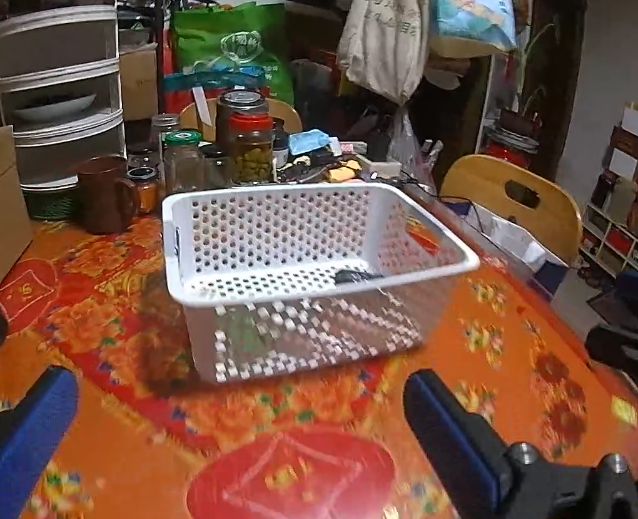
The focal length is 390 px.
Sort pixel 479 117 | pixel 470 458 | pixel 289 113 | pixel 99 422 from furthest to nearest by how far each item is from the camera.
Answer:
pixel 479 117 > pixel 289 113 > pixel 99 422 > pixel 470 458

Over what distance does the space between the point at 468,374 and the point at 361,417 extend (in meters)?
0.148

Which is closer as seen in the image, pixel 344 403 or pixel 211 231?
pixel 344 403

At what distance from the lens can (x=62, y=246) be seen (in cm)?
50.8

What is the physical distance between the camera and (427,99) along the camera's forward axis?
3.641ft

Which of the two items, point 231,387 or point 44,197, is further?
point 44,197

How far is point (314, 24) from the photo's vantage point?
130.5cm

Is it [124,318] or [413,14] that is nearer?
[124,318]

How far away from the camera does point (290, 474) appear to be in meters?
0.291

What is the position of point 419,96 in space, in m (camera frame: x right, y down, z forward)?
(0.330, -0.496, 1.097)

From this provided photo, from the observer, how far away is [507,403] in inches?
14.95

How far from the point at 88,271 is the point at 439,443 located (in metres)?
0.518

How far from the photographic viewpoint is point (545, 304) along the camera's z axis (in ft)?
1.811

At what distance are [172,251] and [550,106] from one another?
126.40 inches

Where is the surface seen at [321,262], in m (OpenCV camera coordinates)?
(0.004, 0.004, 0.543)

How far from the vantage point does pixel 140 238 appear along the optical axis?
55.7 centimetres

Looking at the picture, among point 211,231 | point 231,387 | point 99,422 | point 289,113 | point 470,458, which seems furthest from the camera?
point 289,113

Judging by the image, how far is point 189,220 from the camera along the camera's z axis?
0.437 m

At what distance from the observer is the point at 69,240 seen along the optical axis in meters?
0.524

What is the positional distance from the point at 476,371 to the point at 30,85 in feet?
2.451

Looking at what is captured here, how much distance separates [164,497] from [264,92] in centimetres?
114.3

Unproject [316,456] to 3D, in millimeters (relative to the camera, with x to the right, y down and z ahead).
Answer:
(4, 172, 309)

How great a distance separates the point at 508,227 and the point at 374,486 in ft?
2.451
